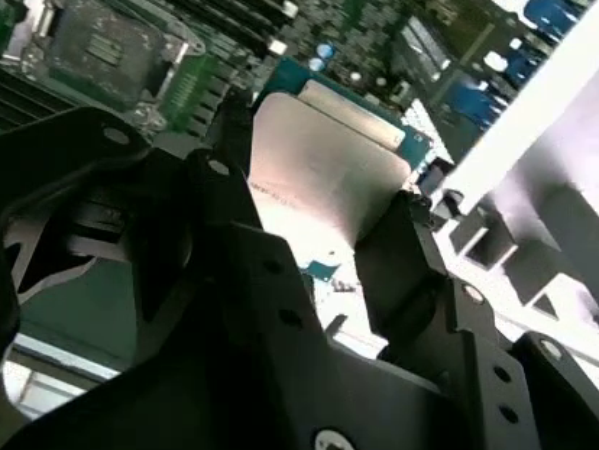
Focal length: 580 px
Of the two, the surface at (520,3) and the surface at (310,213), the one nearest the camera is the surface at (310,213).
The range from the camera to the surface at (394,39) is 33.3 cm.
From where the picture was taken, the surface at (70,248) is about 10.0 cm away.
